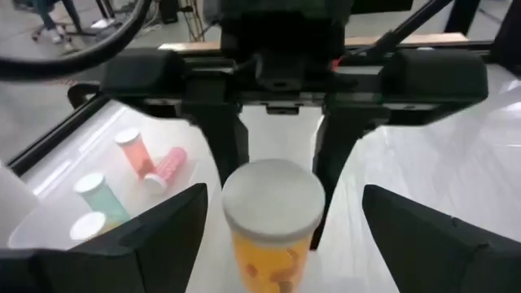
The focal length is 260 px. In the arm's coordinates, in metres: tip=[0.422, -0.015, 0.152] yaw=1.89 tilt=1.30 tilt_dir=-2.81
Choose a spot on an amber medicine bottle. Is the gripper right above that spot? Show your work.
Amber medicine bottle: at (272, 243)
Where the gripper would land: (287, 196)
Gap right in the image ~ -0.007 m
Gap up in the image ~ -0.018 m
Image right, in the arm's axes = (cos(yaw), sin(yaw)) = (cos(1.89), sin(1.89)) = (-0.314, 0.949)
Image up, in the arm's axes = (-sin(yaw), cos(yaw)) = (-0.949, -0.314)
Move = gap right * image right + gap up * image up = -0.007 * (-0.314, 0.949) + (-0.018) * (-0.949, -0.314) = (0.019, -0.001) m
Target = tip + move = (0.422, -0.015) + (0.019, -0.001) = (0.441, -0.016) m
Distance to move = sqrt(0.019**2 + (-0.001)**2) = 0.019 m
Lined up (within 0.02 m)? 0.019 < 0.02, so yes
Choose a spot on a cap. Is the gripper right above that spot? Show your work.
Cap: at (273, 203)
Where the gripper would land: (287, 196)
Gap right in the image ~ -0.005 m
Gap up in the image ~ -0.003 m
Image right, in the arm's axes = (cos(yaw), sin(yaw)) = (cos(1.89), sin(1.89)) = (-0.314, 0.949)
Image up, in the arm's axes = (-sin(yaw), cos(yaw)) = (-0.949, -0.314)
Move = gap right * image right + gap up * image up = -0.005 * (-0.314, 0.949) + (-0.003) * (-0.949, -0.314) = (0.004, -0.004) m
Target = tip + move = (0.422, -0.015) + (0.004, -0.004) = (0.426, -0.019) m
Distance to move = sqrt(0.004**2 + (-0.004)**2) = 0.006 m
Lined up (within 0.02 m)? 0.006 < 0.02, so yes
